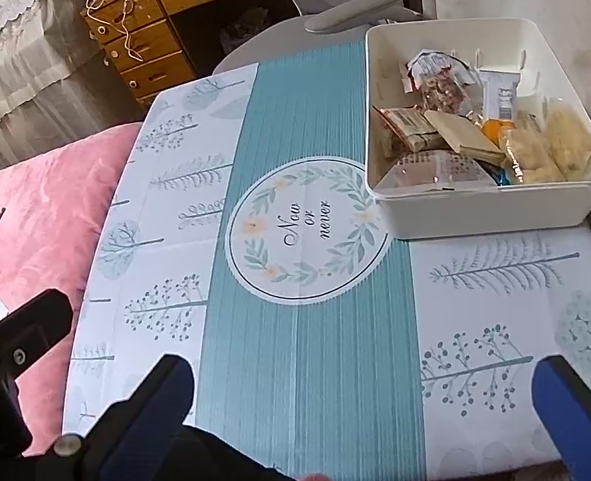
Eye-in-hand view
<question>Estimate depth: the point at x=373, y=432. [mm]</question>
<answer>Around 333 millimeters</answer>
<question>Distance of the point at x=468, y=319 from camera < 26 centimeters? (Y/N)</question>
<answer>N</answer>
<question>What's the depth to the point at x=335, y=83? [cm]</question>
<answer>Around 60.4 centimeters</answer>
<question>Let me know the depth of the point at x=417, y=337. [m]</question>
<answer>Around 0.366 meters</answer>
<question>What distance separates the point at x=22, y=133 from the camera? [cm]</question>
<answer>Around 161.8 centimeters</answer>
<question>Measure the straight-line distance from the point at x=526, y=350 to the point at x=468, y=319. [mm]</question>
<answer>Around 65 millimeters</answer>
